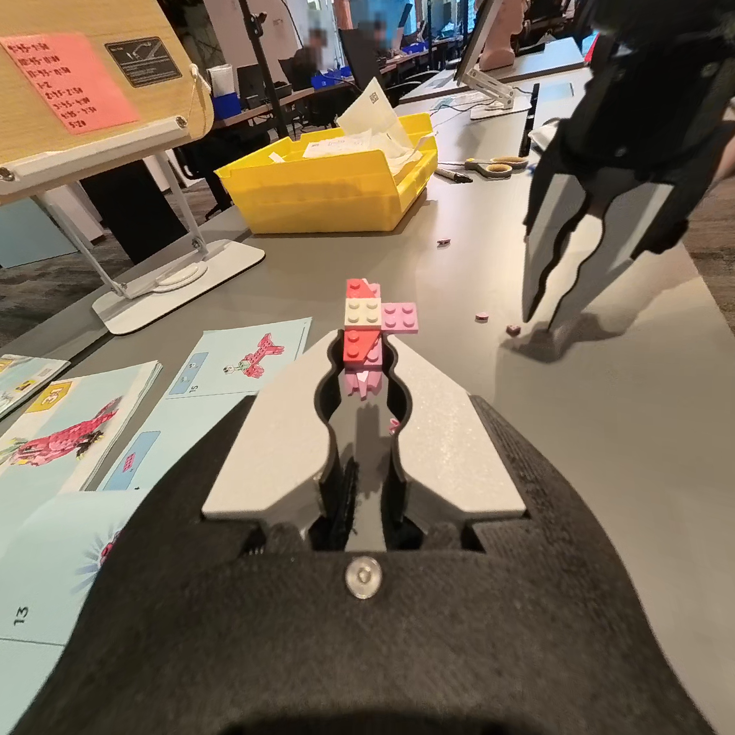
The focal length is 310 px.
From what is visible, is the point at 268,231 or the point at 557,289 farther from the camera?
the point at 268,231

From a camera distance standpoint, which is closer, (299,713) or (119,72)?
(299,713)

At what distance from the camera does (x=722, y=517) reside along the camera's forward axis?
14.5cm

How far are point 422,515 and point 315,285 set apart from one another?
33.9 cm

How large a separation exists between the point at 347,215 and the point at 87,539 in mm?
438

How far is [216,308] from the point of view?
1.237ft

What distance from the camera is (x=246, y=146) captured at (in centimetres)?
210.2

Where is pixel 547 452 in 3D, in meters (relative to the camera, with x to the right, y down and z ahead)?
(0.106, 0.050, 0.182)

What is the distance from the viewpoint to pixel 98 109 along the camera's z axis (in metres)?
0.336

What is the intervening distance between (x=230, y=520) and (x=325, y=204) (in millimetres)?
466

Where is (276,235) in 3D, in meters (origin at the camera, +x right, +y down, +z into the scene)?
(-0.152, -0.223, 0.519)

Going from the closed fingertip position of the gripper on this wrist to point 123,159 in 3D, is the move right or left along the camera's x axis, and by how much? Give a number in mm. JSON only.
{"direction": "left", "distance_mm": 283}

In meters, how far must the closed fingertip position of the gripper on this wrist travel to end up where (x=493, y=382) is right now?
0.119

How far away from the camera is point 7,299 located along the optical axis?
2639 millimetres

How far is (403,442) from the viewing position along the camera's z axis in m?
0.079

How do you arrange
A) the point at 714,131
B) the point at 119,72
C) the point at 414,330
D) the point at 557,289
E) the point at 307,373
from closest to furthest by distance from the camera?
the point at 307,373
the point at 414,330
the point at 714,131
the point at 557,289
the point at 119,72

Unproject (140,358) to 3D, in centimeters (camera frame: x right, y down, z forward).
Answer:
(-24.3, -1.0, 33.0)

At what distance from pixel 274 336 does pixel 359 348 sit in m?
0.207

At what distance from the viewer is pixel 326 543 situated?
0.168 meters

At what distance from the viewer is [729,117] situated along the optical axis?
0.619ft

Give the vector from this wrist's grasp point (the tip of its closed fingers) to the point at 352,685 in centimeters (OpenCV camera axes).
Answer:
(-0.2, 5.6, -11.2)

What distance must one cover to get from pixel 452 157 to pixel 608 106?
0.591 meters

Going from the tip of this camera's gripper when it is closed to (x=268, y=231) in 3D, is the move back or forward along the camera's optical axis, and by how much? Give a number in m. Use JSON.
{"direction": "forward", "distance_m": 0.372}

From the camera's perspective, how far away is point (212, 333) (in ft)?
1.114

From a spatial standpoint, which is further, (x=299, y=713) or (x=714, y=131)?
(x=714, y=131)

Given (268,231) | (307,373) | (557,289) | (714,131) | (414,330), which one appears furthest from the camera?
(268,231)

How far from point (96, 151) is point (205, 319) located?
0.644 feet
